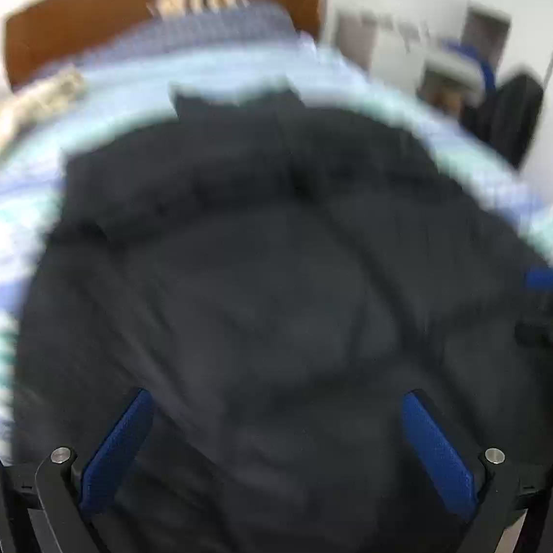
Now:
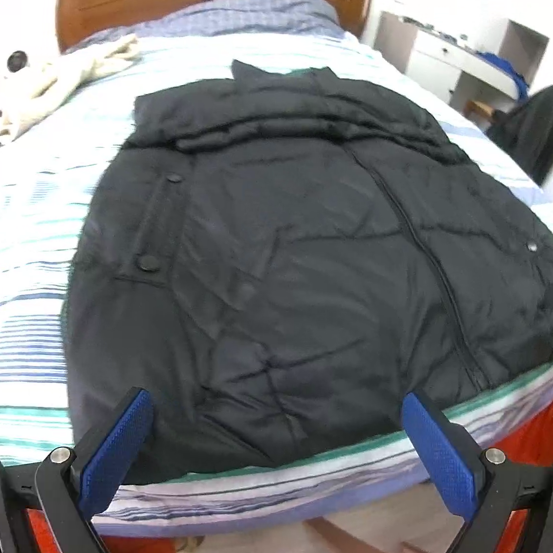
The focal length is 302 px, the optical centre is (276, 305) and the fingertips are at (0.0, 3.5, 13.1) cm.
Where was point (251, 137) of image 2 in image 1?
[193, 215]
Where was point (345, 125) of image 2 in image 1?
[313, 177]
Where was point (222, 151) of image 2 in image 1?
[158, 241]
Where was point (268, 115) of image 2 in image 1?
[215, 173]
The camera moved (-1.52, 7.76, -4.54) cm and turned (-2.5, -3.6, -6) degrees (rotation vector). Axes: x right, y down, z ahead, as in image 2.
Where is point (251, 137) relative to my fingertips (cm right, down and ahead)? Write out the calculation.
Same point in image 1: (193, 215)
Lens distortion: too large to triangulate
Depth by eye ≈ 24.4 cm
Right of the camera ≈ -2.3 cm
Down from the camera ≈ -15.3 cm
From the fingertips = (right, down, depth) − fingertips = (-2.3, -15.3, 24.4) − (0.0, 3.5, 13.1) = (-2.3, -18.8, 11.3) cm
Is that point where the fingertips would close? no
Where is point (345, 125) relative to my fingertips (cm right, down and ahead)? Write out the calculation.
Same point in image 1: (313, 177)
Lens distortion: too large to triangulate
Depth by eye ≈ 26.7 cm
Right of the camera ≈ 7.1 cm
Down from the camera ≈ -18.8 cm
From the fingertips = (right, down, depth) − fingertips = (7.1, -18.8, 26.7) − (0.0, 3.5, 13.1) = (7.1, -22.3, 13.6) cm
Is that point where the fingertips would close? no
